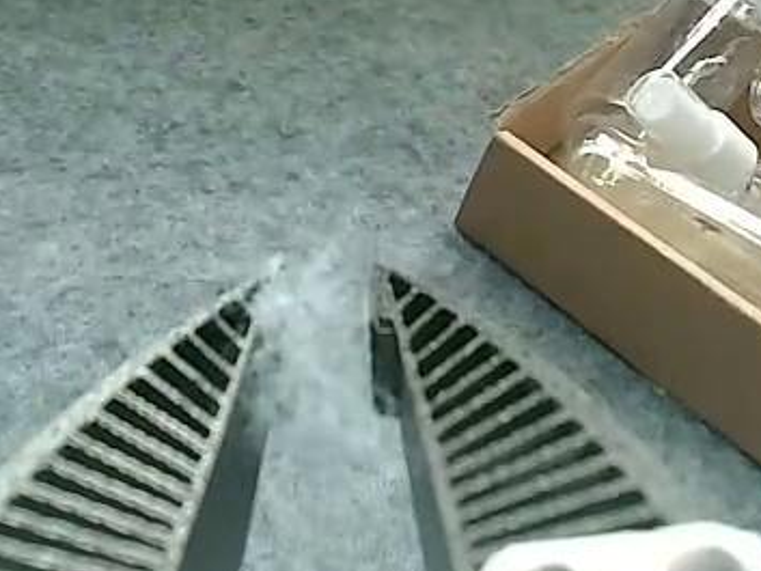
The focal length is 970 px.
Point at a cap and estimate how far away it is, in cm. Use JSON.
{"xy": [695, 134], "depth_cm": 29.0}
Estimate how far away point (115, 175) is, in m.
0.29
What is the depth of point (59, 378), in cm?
23.2
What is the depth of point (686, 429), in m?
0.27
